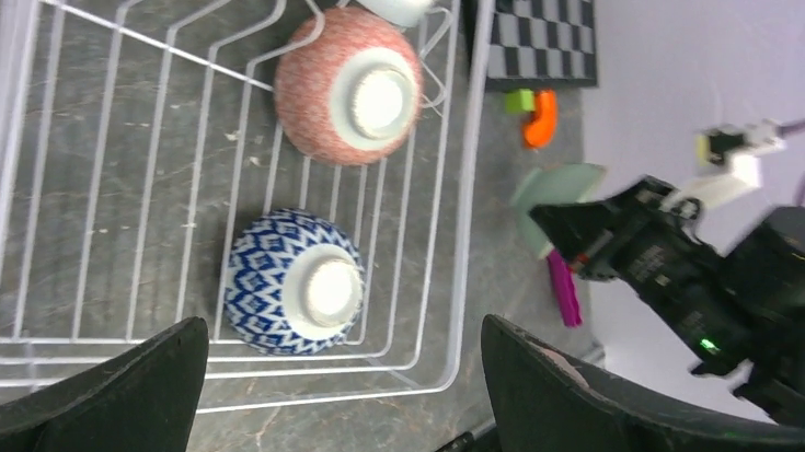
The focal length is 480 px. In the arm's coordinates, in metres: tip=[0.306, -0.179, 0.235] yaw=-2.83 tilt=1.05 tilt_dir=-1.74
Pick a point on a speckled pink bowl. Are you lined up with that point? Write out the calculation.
Speckled pink bowl: pixel (348, 79)
Going straight down, the gripper lands at: (139, 292)
Offset right in the image ≈ 0.104 m
Offset up in the image ≈ 0.141 m
Image right, in the arm's axes = (cos(yaw), sin(yaw)) = (cos(-2.83), sin(-2.83)) = (-0.952, -0.307)
Image up, in the arm's axes = (-sin(yaw), cos(yaw)) = (0.307, -0.952)
Move = offset right · image right + offset up · image up = 0.104 · (-0.952, -0.307) + 0.141 · (0.307, -0.952) = (-0.056, -0.166) m
Target = tip + move = (0.306, -0.179) + (-0.056, -0.166) = (0.250, -0.345) m
Length of the move = √((-0.056)² + (-0.166)²) = 0.175 m
Lined up (within 0.02 m)? 0.175 ≥ 0.02, so no
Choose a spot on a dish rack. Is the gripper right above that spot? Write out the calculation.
Dish rack: pixel (138, 158)
Going straight down, the gripper lands at: (139, 292)
Offset right in the image ≈ -0.002 m
Offset up in the image ≈ 0.092 m
Image right, in the arm's axes = (cos(yaw), sin(yaw)) = (cos(-2.83), sin(-2.83)) = (-0.952, -0.307)
Image up, in the arm's axes = (-sin(yaw), cos(yaw)) = (0.307, -0.952)
Move = offset right · image right + offset up · image up = -0.002 · (-0.952, -0.307) + 0.092 · (0.307, -0.952) = (0.030, -0.087) m
Target = tip + move = (0.306, -0.179) + (0.030, -0.087) = (0.336, -0.266) m
Length of the move = √(0.030² + (-0.087)²) = 0.092 m
Lined up (within 0.02 m)? 0.092 ≥ 0.02, so no
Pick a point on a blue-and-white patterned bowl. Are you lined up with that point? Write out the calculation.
Blue-and-white patterned bowl: pixel (294, 289)
Going straight down, the gripper lands at: (139, 292)
Offset right in the image ≈ 0.080 m
Offset up in the image ≈ 0.001 m
Image right, in the arm's axes = (cos(yaw), sin(yaw)) = (cos(-2.83), sin(-2.83)) = (-0.952, -0.307)
Image up, in the arm's axes = (-sin(yaw), cos(yaw)) = (0.307, -0.952)
Move = offset right · image right + offset up · image up = 0.080 · (-0.952, -0.307) + 0.001 · (0.307, -0.952) = (-0.076, -0.026) m
Target = tip + move = (0.306, -0.179) + (-0.076, -0.026) = (0.230, -0.205) m
Length of the move = √((-0.076)² + (-0.026)²) = 0.080 m
Lined up (within 0.02 m)? 0.080 ≥ 0.02, so no
